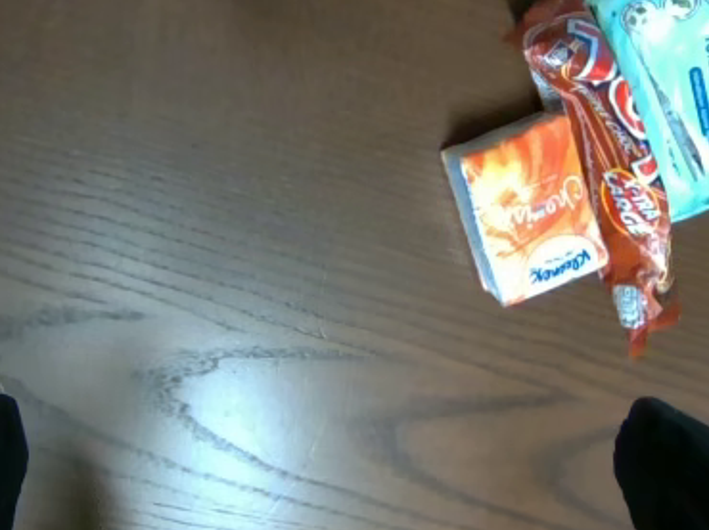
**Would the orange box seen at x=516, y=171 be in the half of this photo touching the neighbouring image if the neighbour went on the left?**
No.

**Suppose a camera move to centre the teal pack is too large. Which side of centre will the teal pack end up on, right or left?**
Left.

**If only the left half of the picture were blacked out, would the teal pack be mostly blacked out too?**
No.

